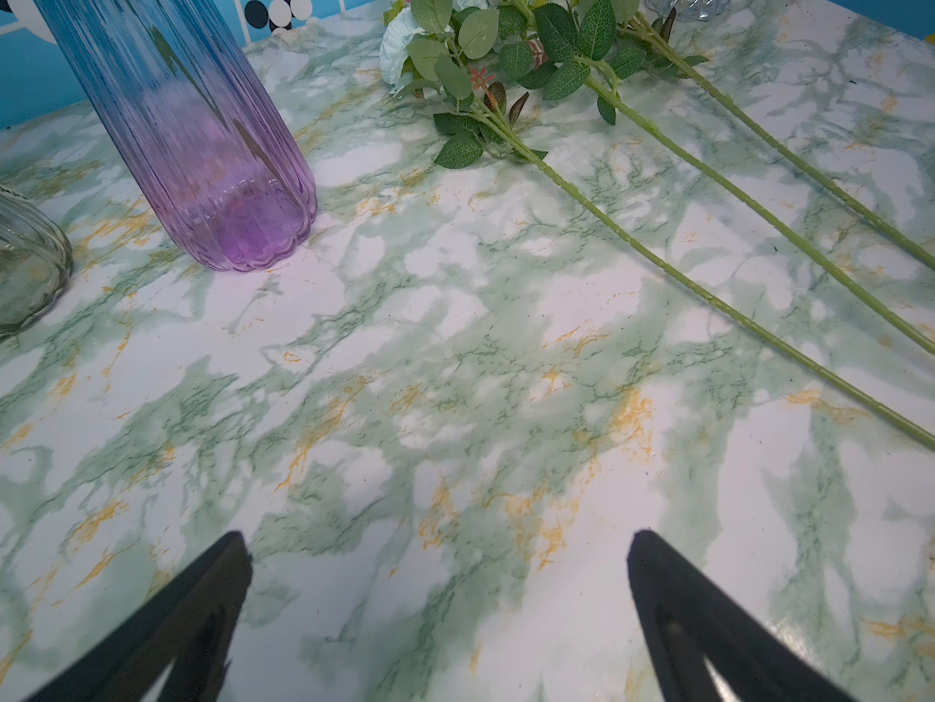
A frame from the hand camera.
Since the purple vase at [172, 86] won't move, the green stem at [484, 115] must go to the left in the image to meet it.
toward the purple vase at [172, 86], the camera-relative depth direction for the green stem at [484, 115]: closer
